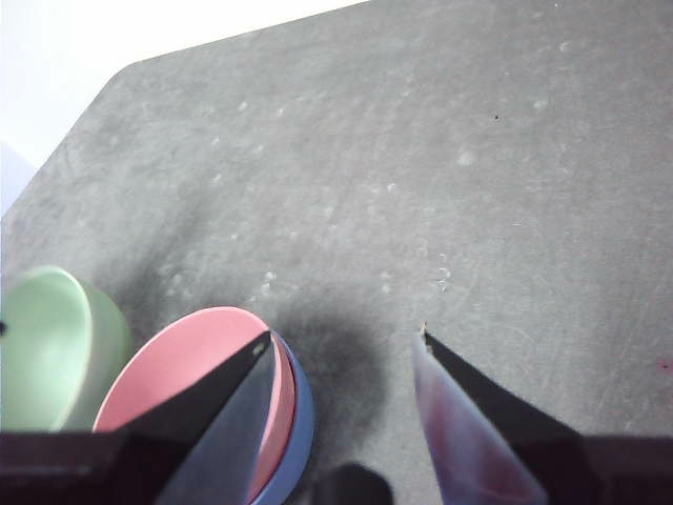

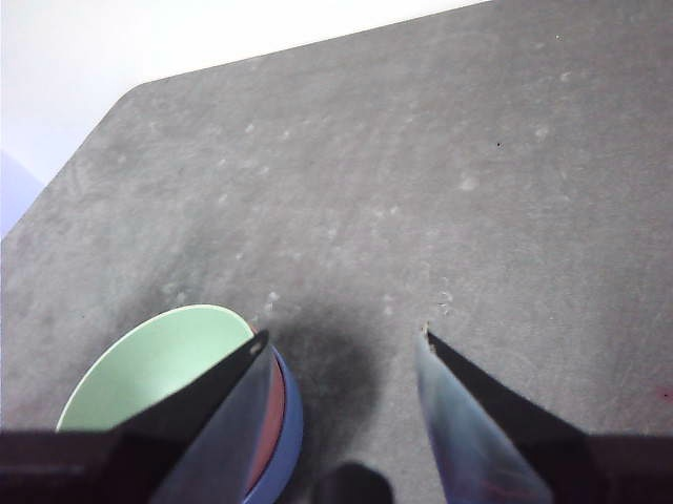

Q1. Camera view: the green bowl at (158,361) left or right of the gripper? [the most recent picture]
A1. left

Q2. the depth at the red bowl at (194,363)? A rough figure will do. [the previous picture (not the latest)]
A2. 37 centimetres

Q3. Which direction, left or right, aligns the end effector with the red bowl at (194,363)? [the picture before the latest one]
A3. left

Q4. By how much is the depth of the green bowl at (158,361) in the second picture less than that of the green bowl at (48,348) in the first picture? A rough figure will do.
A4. 7 centimetres

